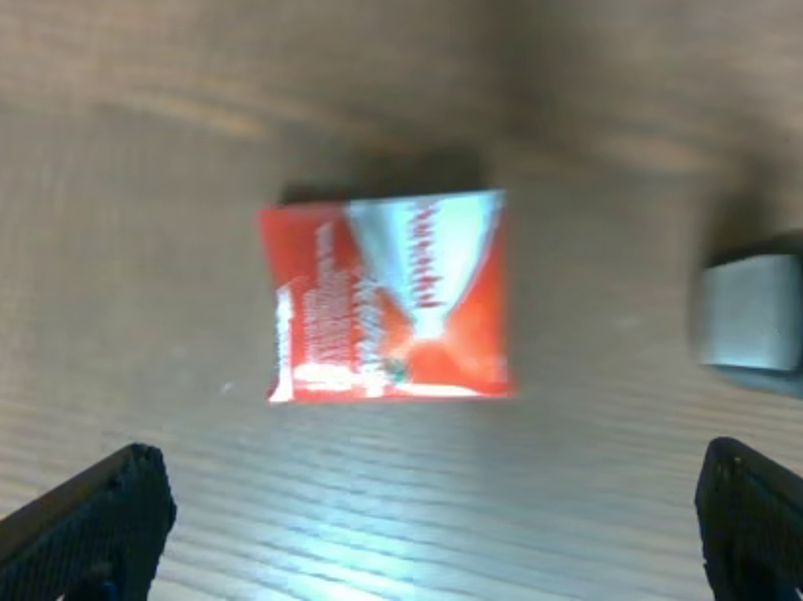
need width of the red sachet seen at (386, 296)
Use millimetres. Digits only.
78
